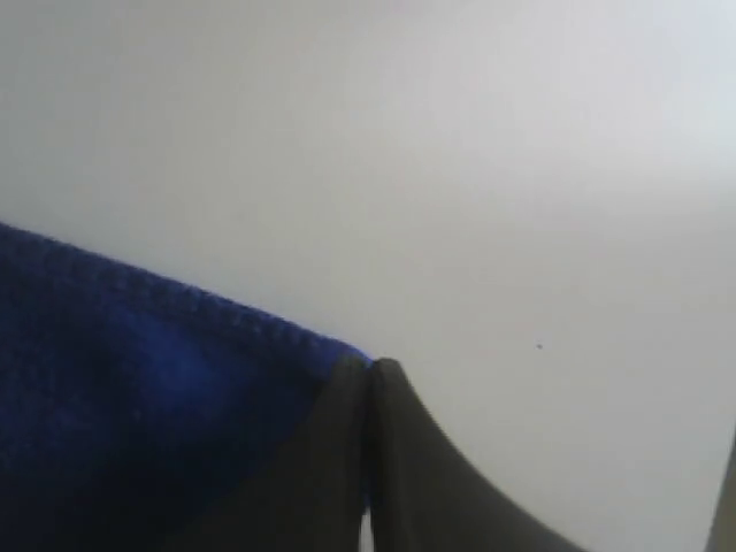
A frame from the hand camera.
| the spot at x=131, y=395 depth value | 5 in |
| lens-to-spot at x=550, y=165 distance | 7 in |
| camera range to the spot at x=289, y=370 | 5 in |
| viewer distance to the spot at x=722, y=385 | 9 in |
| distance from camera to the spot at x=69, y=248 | 4 in |
